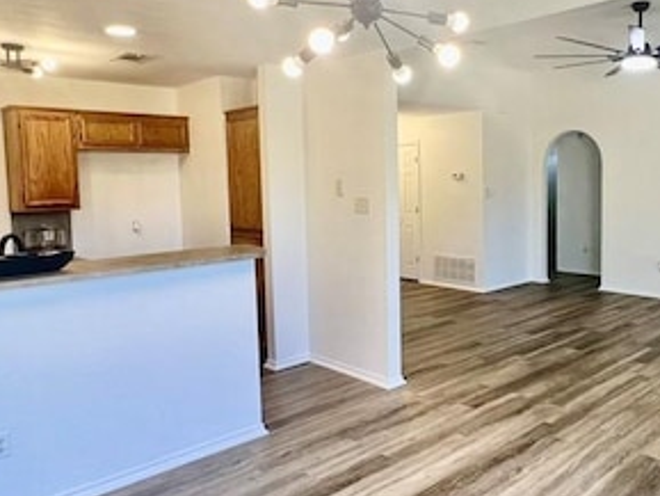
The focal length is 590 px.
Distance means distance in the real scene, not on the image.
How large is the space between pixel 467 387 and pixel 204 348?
1.93 metres

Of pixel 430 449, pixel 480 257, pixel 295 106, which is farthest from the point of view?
pixel 480 257

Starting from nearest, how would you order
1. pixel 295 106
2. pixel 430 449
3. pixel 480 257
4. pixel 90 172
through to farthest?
pixel 430 449, pixel 295 106, pixel 90 172, pixel 480 257

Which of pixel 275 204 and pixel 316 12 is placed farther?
pixel 275 204

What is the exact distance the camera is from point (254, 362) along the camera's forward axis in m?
3.86

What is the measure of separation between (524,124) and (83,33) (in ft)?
18.7

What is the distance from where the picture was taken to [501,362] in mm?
4839

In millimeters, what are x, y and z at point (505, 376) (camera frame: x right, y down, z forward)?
(1432, 1009, 4504)

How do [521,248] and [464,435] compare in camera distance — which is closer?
[464,435]

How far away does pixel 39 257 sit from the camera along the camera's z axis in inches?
127

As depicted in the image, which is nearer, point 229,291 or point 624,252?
point 229,291

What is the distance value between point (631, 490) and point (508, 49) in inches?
183

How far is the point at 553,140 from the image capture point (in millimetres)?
7635

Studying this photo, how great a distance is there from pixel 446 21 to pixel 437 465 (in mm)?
2316

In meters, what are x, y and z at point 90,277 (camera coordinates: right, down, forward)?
(-1.12, 0.13, 3.16)

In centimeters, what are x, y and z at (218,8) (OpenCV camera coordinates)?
(-58, -136, 342)

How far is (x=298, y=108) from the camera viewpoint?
509 cm

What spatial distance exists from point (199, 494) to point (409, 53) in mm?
3674

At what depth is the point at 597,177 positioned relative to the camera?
8.25 meters

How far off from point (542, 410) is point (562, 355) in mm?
1233

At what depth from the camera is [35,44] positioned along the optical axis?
4.54 meters

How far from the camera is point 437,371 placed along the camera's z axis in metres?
4.77

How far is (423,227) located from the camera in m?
8.50
